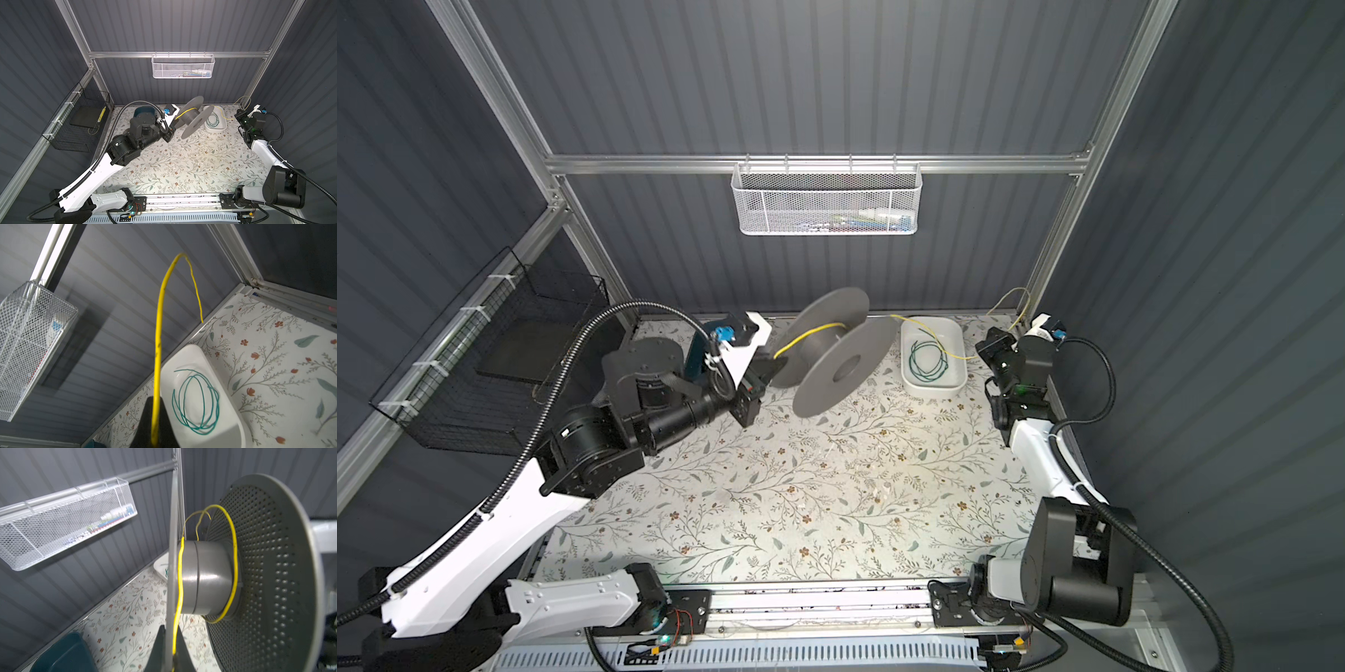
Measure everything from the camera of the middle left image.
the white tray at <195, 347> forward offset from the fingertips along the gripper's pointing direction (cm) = 23.0
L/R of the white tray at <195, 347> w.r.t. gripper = right
